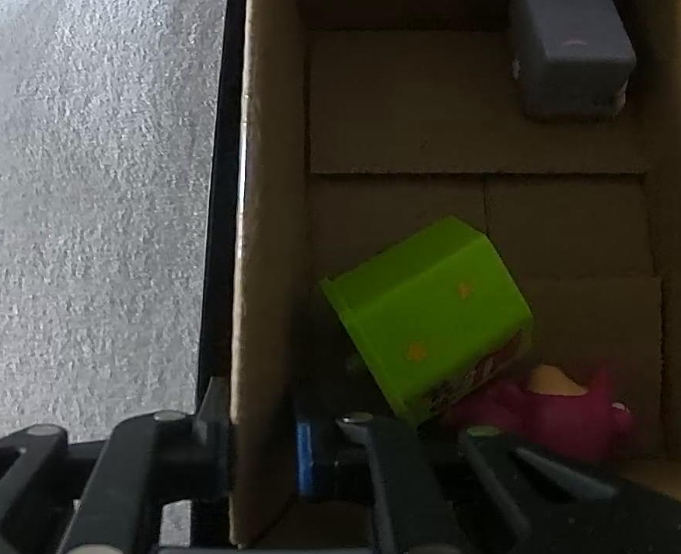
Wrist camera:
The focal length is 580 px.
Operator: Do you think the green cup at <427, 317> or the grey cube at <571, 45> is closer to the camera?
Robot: green cup
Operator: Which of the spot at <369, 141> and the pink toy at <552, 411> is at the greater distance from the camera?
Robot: spot at <369, 141>
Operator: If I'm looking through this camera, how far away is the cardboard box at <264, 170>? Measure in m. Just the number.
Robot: 0.131
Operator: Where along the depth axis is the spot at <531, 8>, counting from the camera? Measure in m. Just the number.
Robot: 0.178
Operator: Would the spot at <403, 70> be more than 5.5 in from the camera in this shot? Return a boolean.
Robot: True
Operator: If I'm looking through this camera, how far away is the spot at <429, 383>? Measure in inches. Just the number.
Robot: 5.8
